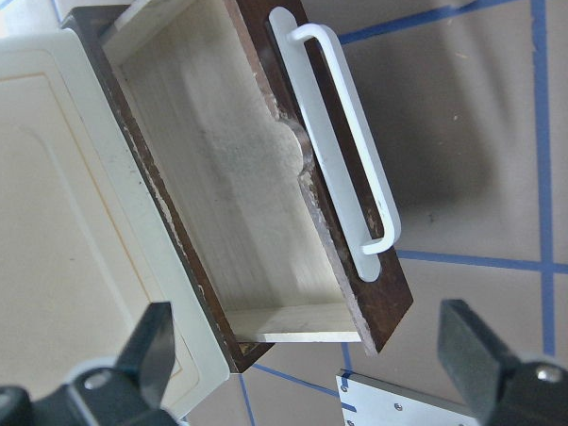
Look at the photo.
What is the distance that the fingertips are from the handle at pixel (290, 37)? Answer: Estimated at 20.0 centimeters.
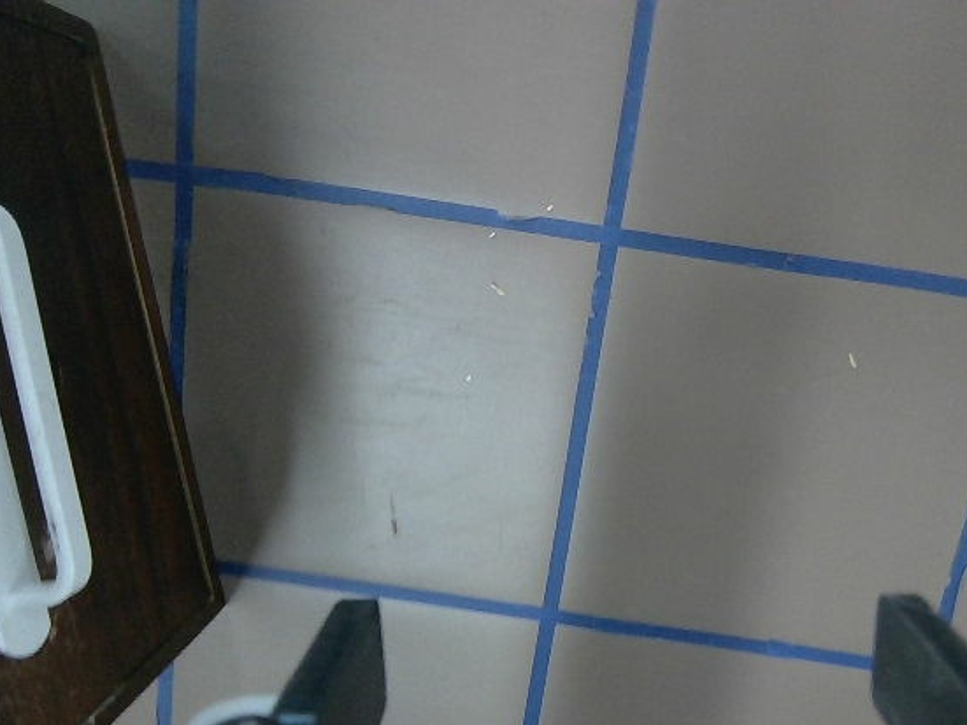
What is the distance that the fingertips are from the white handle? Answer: Estimated at 28.8 centimeters.
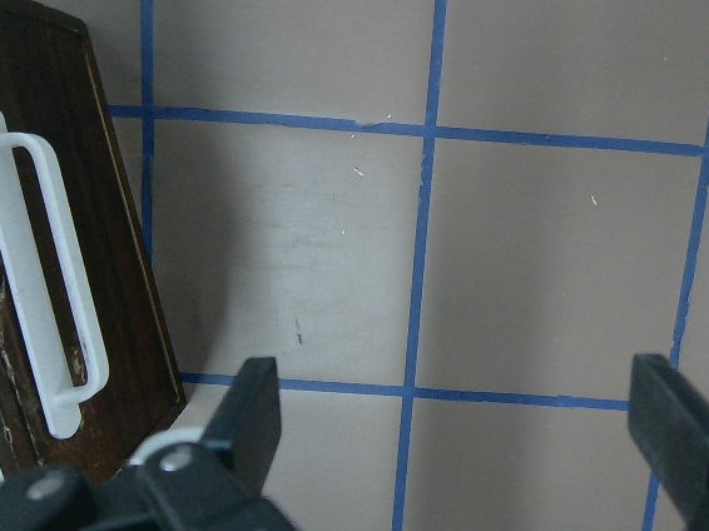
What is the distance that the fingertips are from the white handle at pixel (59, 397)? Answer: Estimated at 29.9 centimeters.
